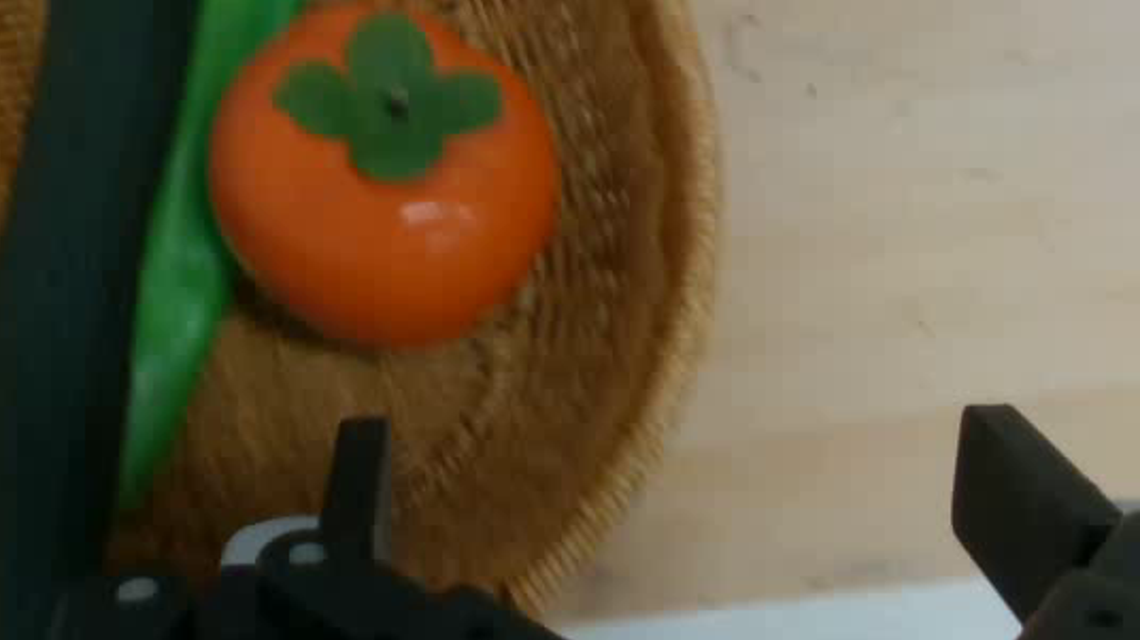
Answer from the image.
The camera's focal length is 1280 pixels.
Query: Please work out how wide the persimmon at (x=386, y=164) is. A rough figure will do. Say it as you would aloud.
Result: eighty-six millimetres
Query: What's the z-distance of the persimmon at (x=386, y=164) from the camera? A rough figure will do. Say it as you would aloud.
Result: two hundred ninety-eight millimetres
